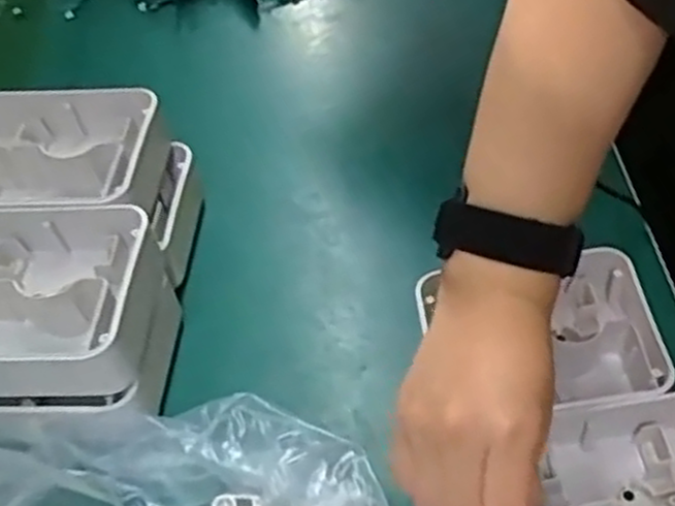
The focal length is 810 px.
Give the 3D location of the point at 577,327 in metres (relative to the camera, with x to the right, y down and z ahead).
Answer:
(0.140, 0.044, 0.465)

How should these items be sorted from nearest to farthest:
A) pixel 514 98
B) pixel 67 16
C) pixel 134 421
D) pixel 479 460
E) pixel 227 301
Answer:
pixel 479 460
pixel 514 98
pixel 134 421
pixel 227 301
pixel 67 16

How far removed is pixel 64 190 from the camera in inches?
20.39

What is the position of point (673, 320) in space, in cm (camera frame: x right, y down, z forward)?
(18.5, 3.7, 43.4)

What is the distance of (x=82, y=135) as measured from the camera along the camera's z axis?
53.8 cm

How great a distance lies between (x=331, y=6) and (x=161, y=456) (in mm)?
430

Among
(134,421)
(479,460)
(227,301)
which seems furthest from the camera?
(227,301)

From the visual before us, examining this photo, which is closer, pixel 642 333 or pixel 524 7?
pixel 524 7

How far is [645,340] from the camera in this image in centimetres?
43.7

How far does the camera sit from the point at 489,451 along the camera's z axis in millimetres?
317

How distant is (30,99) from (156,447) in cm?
23.9

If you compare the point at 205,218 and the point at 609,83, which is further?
the point at 205,218

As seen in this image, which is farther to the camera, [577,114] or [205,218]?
[205,218]

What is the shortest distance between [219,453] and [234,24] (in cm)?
40.3

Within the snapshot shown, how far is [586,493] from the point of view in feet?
1.383

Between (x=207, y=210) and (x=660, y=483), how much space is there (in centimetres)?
32.9

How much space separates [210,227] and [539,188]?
26.3 cm

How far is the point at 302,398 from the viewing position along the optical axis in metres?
0.464

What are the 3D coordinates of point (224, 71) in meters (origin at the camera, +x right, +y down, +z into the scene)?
(-0.092, -0.149, 0.675)

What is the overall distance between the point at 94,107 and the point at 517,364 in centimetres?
32.8

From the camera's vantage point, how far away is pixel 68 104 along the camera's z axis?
52.5 centimetres

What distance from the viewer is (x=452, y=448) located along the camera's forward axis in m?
0.323

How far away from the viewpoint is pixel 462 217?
0.361 meters
